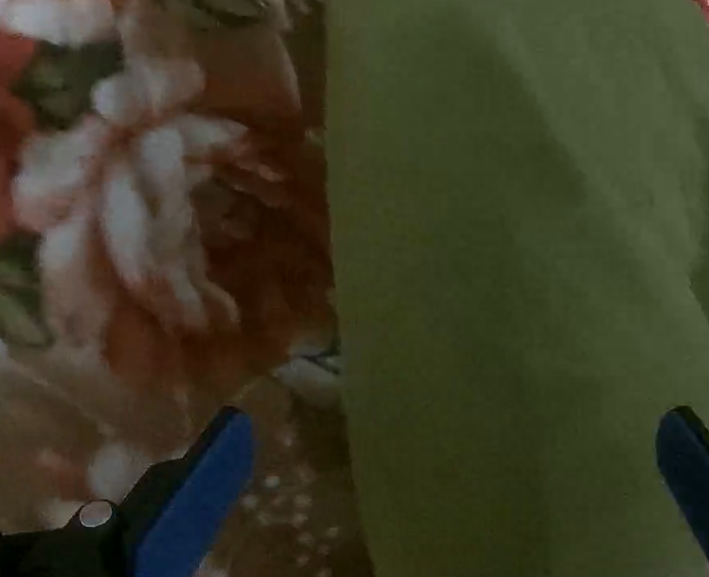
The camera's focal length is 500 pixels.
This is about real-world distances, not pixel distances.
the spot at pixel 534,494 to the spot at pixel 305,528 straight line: 0.09 metres
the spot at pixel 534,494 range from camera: 0.14 metres
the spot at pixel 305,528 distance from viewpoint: 0.17 metres
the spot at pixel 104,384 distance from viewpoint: 0.15 metres
